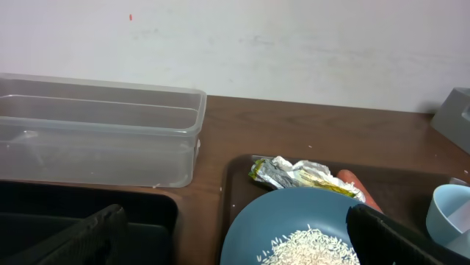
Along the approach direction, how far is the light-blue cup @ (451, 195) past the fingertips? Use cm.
Estimated 17.6 centimetres.
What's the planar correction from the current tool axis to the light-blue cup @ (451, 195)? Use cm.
You'd move 28.6 centimetres right and 14.1 centimetres down.
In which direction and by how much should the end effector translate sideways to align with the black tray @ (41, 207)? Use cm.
22.0 centimetres left or so.
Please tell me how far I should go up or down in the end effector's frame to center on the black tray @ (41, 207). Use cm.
Go 12.0 centimetres down.
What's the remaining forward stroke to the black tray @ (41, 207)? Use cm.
13.1 centimetres or so.
